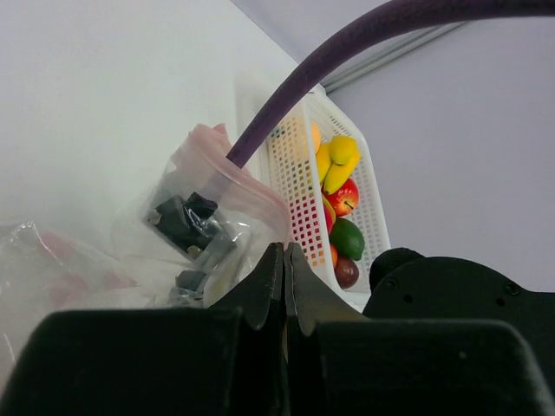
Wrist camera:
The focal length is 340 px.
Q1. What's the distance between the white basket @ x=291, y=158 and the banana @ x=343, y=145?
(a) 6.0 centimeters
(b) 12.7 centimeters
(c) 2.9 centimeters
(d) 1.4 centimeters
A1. (b) 12.7 centimeters

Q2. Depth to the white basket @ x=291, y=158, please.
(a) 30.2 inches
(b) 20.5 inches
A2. (b) 20.5 inches

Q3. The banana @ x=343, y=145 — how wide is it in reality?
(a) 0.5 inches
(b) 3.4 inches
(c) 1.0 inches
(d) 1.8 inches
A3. (d) 1.8 inches

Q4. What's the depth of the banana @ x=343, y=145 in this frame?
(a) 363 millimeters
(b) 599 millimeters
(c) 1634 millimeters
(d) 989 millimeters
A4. (b) 599 millimeters

